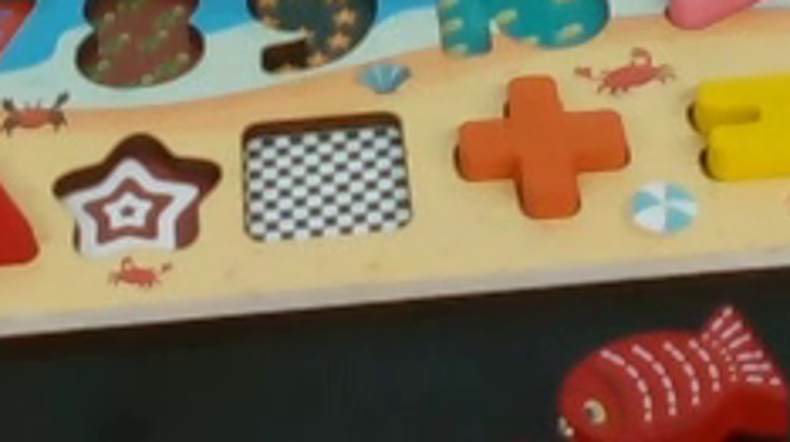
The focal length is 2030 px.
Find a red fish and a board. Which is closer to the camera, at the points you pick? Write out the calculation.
Red fish: pixel (670, 396), depth ~ 40.3 cm
Board: pixel (211, 15), depth ~ 50.3 cm
Comparison: 40.3 < 50.3
Answer: red fish
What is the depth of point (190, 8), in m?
0.505
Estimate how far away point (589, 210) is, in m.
0.450
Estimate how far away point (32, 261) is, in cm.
44.7
